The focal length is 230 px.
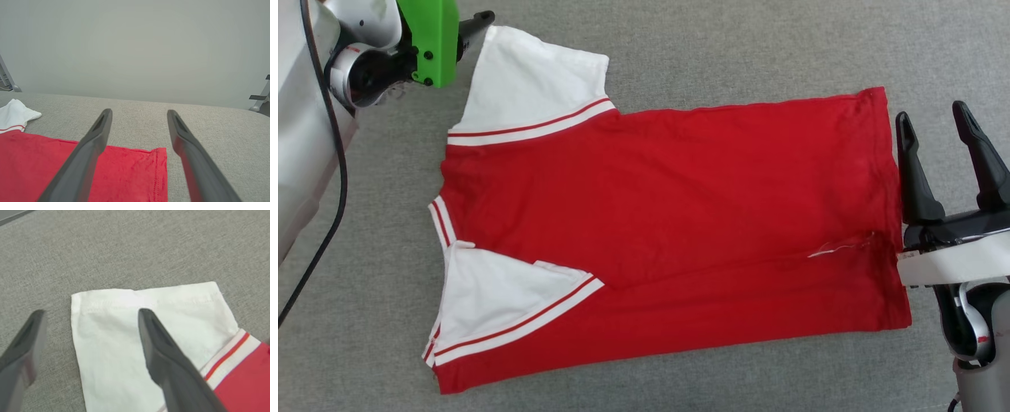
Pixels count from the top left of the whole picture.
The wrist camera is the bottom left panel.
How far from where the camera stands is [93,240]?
215 millimetres

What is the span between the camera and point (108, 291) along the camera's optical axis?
7.78 inches

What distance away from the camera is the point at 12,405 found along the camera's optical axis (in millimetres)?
63

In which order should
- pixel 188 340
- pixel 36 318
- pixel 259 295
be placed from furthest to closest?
pixel 259 295 → pixel 188 340 → pixel 36 318

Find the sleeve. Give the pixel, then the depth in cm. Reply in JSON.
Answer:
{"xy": [112, 364], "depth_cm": 18.5}

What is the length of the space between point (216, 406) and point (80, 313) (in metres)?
0.138

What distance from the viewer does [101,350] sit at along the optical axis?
0.605 ft

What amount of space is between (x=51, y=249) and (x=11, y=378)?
166 millimetres

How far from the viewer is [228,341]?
211 mm

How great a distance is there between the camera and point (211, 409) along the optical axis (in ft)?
0.224

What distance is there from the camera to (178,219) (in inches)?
9.37

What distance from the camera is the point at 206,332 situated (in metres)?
0.206

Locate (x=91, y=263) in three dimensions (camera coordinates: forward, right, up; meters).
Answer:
(0.205, -0.040, 0.044)

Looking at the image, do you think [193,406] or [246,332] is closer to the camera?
[193,406]

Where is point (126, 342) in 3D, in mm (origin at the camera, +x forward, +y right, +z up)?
(192, -7, -26)

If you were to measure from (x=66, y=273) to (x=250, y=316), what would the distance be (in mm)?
168

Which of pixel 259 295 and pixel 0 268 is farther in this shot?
pixel 259 295

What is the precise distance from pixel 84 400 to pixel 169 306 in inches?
4.06
